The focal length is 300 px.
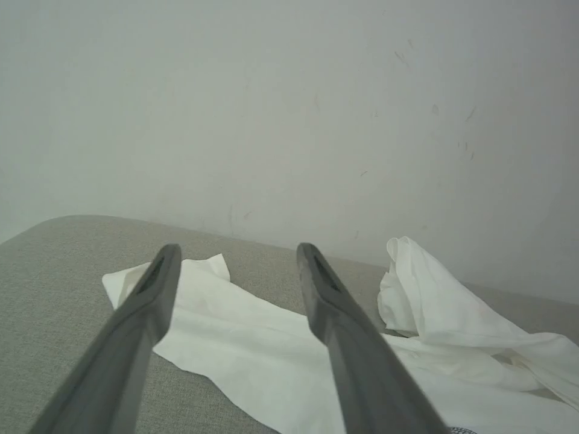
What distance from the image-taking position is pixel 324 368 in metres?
0.263

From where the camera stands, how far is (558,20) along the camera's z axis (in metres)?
0.483

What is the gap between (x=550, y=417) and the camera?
252 millimetres

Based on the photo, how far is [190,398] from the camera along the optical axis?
0.213m

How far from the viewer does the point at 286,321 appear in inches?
11.65

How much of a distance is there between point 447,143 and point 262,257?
390mm

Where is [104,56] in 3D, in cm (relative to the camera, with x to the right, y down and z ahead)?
(-32.3, -28.1, 47.1)

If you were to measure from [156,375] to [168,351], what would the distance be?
2.1cm

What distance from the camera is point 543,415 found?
25.3 centimetres

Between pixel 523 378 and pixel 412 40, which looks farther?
pixel 412 40

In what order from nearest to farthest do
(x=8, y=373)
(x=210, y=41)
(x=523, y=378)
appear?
(x=8, y=373), (x=523, y=378), (x=210, y=41)

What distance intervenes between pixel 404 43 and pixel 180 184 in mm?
463

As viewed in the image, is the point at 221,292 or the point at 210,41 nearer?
the point at 221,292

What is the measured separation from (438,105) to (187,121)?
43.8 centimetres

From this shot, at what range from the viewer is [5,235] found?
604 mm

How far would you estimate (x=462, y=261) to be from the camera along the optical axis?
65.8 centimetres

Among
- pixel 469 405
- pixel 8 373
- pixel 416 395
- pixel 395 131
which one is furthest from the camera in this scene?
pixel 395 131

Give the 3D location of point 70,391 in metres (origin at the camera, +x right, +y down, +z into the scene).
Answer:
(-0.041, 0.033, 0.051)

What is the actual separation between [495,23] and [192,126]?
52.0cm

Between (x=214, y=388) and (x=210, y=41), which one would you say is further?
(x=210, y=41)

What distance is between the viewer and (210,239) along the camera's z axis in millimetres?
452

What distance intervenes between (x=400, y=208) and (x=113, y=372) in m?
0.604

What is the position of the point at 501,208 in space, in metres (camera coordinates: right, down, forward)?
(0.401, -0.017, 0.611)
